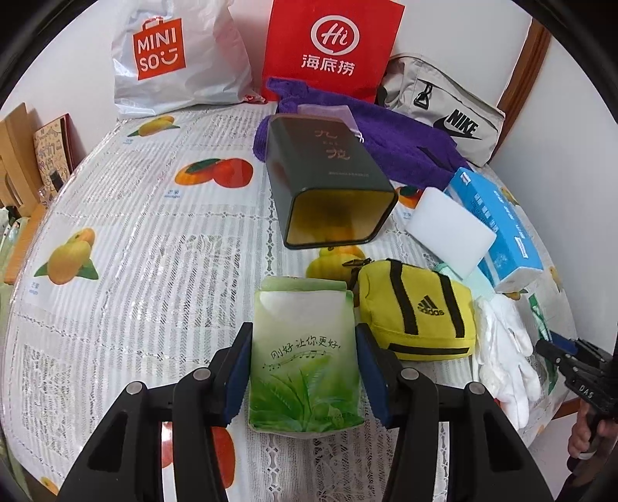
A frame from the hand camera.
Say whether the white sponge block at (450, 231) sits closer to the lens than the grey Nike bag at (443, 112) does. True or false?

True.

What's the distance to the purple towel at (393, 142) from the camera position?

The depth at the purple towel at (393, 142) is 337 millimeters.

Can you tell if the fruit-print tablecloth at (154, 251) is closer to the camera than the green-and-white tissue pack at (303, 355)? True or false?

False.

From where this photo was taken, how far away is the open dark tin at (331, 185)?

The z-distance from the camera to the open dark tin at (331, 185) is 142 millimeters.

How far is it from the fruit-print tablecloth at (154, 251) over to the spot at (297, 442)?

The straight-line distance between the fruit-print tablecloth at (154, 251) and the spot at (297, 442) is 169 millimeters.

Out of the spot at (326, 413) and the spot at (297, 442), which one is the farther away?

As for the spot at (326, 413) and the spot at (297, 442), the farther away is the spot at (297, 442).

